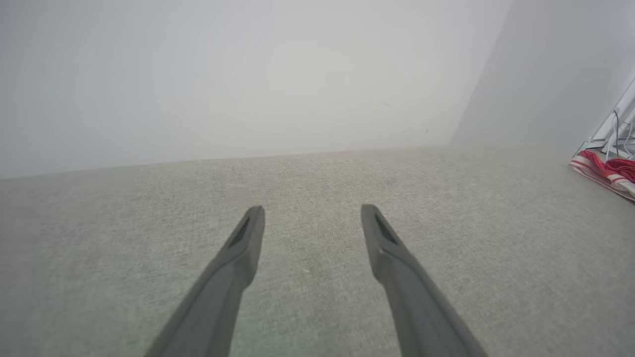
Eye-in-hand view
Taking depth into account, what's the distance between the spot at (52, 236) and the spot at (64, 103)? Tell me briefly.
10.2 in or so.
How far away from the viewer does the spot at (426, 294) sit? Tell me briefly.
Estimated at 2.5 in.
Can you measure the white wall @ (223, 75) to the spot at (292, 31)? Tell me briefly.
Close to 4.9 in.
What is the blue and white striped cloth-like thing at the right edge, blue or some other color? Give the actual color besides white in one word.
Red
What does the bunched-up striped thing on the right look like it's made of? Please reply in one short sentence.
It looks like it's made of fabric.
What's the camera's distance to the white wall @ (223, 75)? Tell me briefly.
That's 14.7 in.
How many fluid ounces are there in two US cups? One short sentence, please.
Two US cups hold 16 US fluid ounces.
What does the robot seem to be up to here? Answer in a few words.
Hovering over an empty surface
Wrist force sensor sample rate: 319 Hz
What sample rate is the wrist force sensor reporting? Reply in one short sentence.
The wrist force sensor reports a sample rate of 319 Hz.
